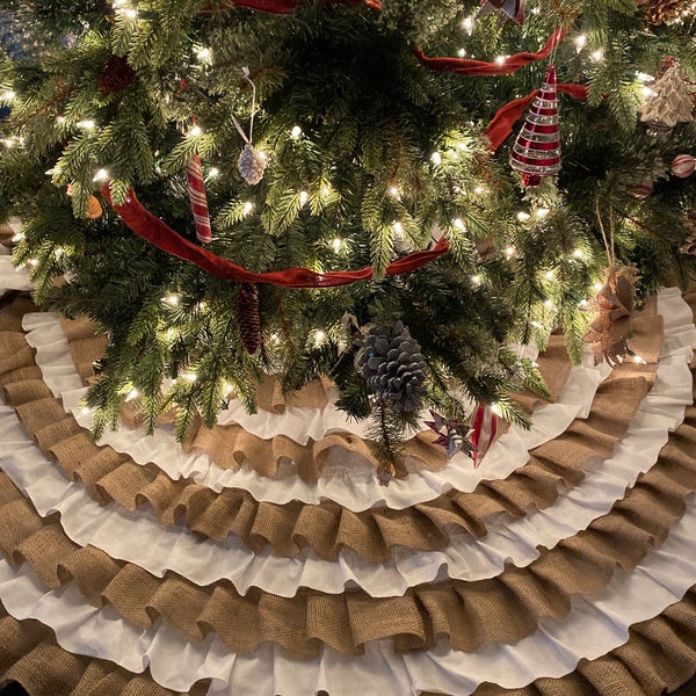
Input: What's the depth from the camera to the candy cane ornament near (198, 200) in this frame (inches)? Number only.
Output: 45.4
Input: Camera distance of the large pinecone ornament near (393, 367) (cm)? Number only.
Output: 114.5
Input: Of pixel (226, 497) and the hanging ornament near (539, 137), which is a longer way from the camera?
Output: pixel (226, 497)
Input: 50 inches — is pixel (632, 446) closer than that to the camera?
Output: No.
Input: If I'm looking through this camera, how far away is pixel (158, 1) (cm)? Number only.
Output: 96.6
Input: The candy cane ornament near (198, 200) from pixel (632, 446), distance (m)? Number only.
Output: 0.844
